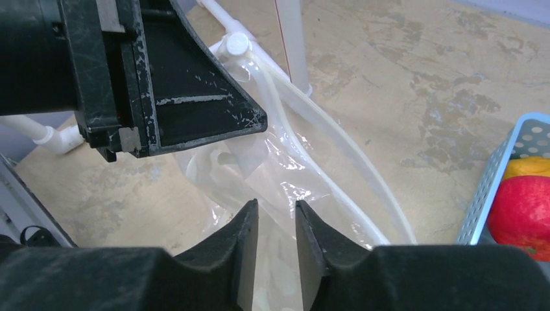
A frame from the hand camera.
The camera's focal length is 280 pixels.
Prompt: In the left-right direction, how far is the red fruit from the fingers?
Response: Right: 21.5 cm.

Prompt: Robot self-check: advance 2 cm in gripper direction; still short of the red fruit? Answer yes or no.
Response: Yes.

